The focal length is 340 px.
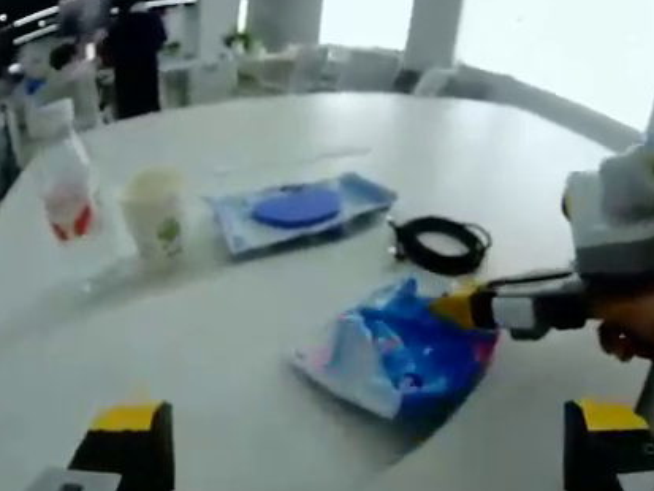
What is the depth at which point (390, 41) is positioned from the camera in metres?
3.132

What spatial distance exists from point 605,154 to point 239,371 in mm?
1692

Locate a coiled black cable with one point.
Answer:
(442, 243)

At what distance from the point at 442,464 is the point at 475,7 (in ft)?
10.367

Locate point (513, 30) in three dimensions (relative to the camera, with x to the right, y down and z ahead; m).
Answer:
(1.388, -1.722, 1.938)

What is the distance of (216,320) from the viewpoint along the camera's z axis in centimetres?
25.6

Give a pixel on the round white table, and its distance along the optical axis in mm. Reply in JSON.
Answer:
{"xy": [243, 368], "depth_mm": 221}

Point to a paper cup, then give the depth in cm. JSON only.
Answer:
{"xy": [159, 214], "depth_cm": 26.8}

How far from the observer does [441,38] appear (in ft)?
8.197

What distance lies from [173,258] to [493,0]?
300.8 centimetres

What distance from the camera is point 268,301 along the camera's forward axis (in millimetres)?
278

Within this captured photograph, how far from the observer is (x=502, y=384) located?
8.33 inches

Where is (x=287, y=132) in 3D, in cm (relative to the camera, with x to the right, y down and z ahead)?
(-8.8, -24.2, 69.3)

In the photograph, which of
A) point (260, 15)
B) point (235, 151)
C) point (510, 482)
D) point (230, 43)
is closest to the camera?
point (510, 482)

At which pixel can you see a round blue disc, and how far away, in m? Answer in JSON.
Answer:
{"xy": [301, 208], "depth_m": 0.390}

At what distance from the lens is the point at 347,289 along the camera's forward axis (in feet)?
0.973

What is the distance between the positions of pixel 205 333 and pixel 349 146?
481 millimetres

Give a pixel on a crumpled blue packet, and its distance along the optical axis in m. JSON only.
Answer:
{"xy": [385, 355], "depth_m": 0.199}

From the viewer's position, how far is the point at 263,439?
0.582ft

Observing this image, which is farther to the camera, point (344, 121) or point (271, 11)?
point (271, 11)

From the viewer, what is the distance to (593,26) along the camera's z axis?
1.367m
